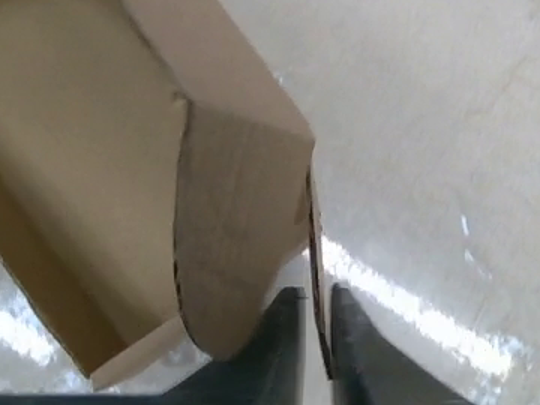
How far sideways must you move the gripper to be aligned with the box at (38,35)?
12.3 centimeters to the left.
9.3 centimeters forward along the gripper axis — would that still leave it short of the box at (38,35)? Answer yes or no.
Yes.
